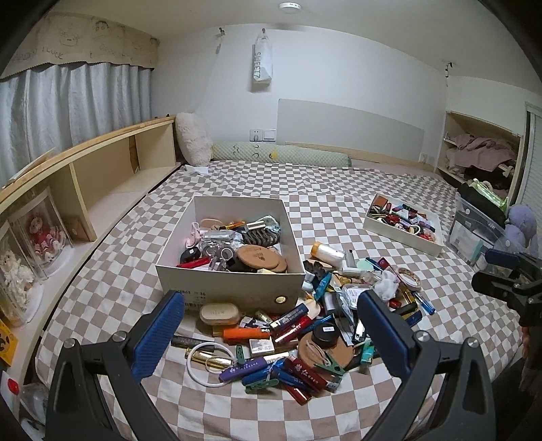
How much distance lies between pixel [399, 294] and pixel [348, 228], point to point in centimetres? 30.4 centimetres.
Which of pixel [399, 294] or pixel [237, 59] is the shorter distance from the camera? Pixel [399, 294].
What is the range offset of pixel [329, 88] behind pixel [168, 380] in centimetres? 82.6 centimetres.
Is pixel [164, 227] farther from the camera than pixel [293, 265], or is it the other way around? Pixel [164, 227].
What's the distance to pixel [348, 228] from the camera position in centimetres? 67.6 centimetres.
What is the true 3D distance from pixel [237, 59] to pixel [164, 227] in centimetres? 113.9 centimetres.
